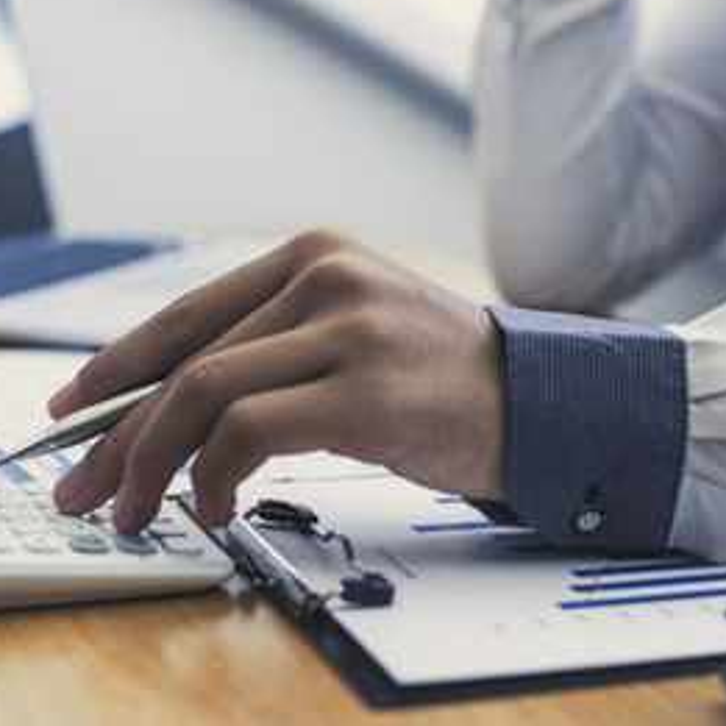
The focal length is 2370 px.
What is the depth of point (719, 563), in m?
0.810
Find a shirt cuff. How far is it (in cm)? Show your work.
Position in the image: (593, 426)
Opposite edges: (568, 315), (618, 549)
Size in pixels = √((618 − 568)² + (549 − 315)²) = 239 px
True size ≈ 8.1 cm
Depth = focal length × true size ÷ size in pixels = 2370 × 8.1 ÷ 239 = 80.3 cm
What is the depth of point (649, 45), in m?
1.484
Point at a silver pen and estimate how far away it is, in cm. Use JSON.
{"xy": [82, 426], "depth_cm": 82.0}
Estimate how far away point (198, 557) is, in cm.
78.1
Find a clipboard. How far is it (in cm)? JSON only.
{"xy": [490, 593], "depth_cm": 76.4}
